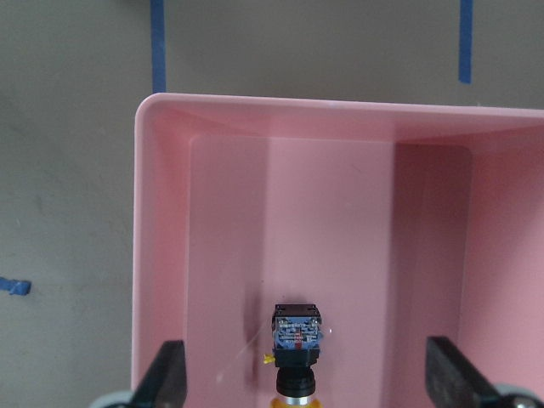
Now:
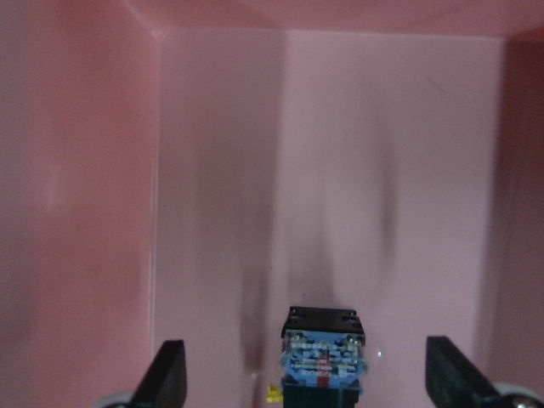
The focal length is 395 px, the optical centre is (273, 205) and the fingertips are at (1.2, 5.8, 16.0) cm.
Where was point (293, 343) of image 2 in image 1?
[280, 325]
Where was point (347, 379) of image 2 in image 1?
[312, 343]
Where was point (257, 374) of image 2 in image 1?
[255, 349]
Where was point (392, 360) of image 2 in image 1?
[337, 333]
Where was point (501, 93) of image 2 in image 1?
[393, 173]
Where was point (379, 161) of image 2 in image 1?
[325, 214]
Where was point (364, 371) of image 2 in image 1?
[321, 338]
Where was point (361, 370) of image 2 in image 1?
[320, 337]
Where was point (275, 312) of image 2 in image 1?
[266, 309]
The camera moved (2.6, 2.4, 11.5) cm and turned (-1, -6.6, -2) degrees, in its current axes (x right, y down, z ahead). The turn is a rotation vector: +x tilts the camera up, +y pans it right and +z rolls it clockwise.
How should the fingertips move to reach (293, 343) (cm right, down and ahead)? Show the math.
Same point in image 1: (280, 325)
Lens distortion: small
With the camera's turn undone = (280, 325) rotated by (1, 6.6, 2) degrees = (322, 319)
Disparity in x = 322 - 293 = 29 px
Pixels from centre = 322 - 273 = 49 px
Depth = (focal length * move right - pixels from centre * move ahead) / disparity = (395 * 2.6 - 49 * 11.5) / 29 = (1027 - 563.5) / 29 = 463.5 / 29 = 16.0 cm
Right of the camera = (x - centre x) * depth / focal length = (293 - 273) * 16.0 / 395 = 0.8 cm
Down from the camera = (y - centre y) * depth / focal length = (343 - 205) * 16.0 / 395 = 5.6 cm
From the fingertips = (right, down, depth) - fingertips = (0.8, 5.6, 16.0) - (1.2, 5.8, 16.0) = (-0.4, -0.2, 0.0) cm
Between the fingers? yes
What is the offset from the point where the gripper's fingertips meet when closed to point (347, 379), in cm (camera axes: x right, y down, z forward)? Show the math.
Same point in image 1: (312, 343)
Lens distortion: small
With the camera's turn undone = (312, 343) rotated by (1, 6.6, 2) degrees = (353, 340)
Disparity in y = 340 - 379 = -39 px
Pixels from centre = 340 - 205 = 135 px
Depth = (focal length * move down - pixels from centre * move ahead) / disparity = (395 * 2.4 - 135 * 11.5) / (-39) = (948 - 1552.5) / (-39) = -604.5 / (-39) = 15.5 cm
Right of the camera = (x - centre x) * depth / focal length = (347 - 273) * 15.5 / 395 = 2.9 cm
Down from the camera = (y - centre y) * depth / focal length = (379 - 205) * 15.5 / 395 = 6.8 cm
From the fingertips = (right, down, depth) - fingertips = (2.9, 6.8, 15.5) - (1.2, 5.8, 16.0) = (1.7, 1.0, -0.5) cm
Between the fingers? yes
